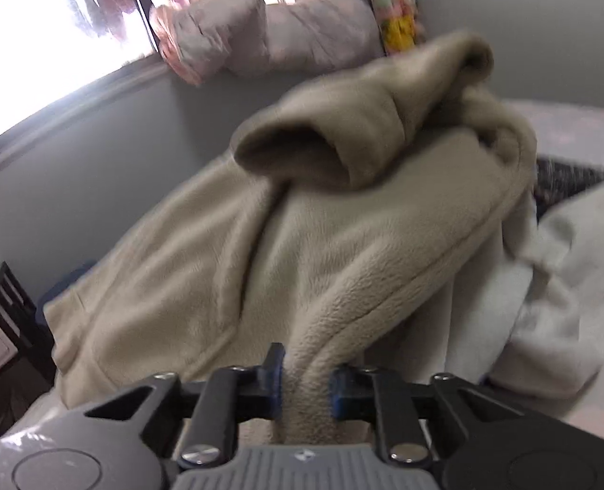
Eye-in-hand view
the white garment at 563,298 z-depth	0.22 meters
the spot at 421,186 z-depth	0.18 meters
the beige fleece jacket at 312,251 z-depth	0.17 meters
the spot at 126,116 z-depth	1.03 meters
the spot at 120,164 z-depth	1.06 meters
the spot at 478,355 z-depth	0.19 meters
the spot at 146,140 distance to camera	1.10 meters
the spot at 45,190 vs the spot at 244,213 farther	the spot at 45,190
